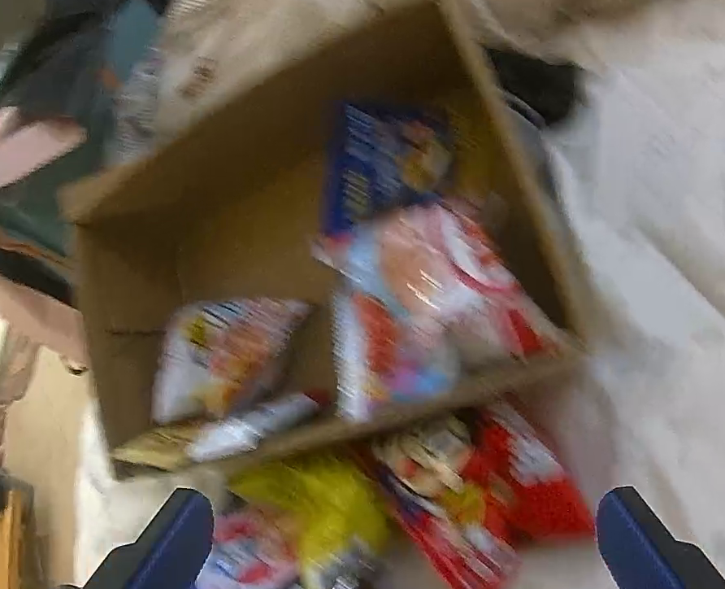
Out of pixel (x=488, y=369) and pixel (x=637, y=511), which is closer in?
Answer: pixel (x=637, y=511)
Please report the distance between the lens and pixel (x=420, y=341). I need it in millimetres.
Answer: around 225 mm
i need the depth for pixel (x=223, y=268)
I need it in millimetres.
Answer: around 372 mm
Need depth of pixel (x=705, y=546) from the camera. I need it in millimetres.
Answer: around 162 mm
How far away does pixel (x=181, y=578) sit from the point where this was shot? I need it in millimetres.
Answer: around 89 mm
what is distance of pixel (x=653, y=325) to the camera
I need it in millimetres.
Answer: around 227 mm
